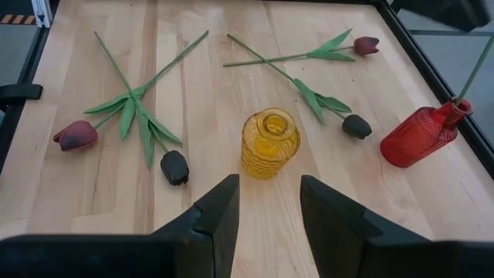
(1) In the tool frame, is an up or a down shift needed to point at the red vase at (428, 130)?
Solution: down
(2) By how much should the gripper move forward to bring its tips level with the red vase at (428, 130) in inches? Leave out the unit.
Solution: 8.9
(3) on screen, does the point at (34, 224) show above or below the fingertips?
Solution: below
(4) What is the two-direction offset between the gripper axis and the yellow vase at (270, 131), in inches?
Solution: 0.5 to the right and 1.4 down
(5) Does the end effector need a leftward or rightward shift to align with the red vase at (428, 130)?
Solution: right
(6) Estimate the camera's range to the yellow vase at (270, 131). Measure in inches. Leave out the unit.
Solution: 11.2
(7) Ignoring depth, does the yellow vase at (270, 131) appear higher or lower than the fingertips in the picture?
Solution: higher
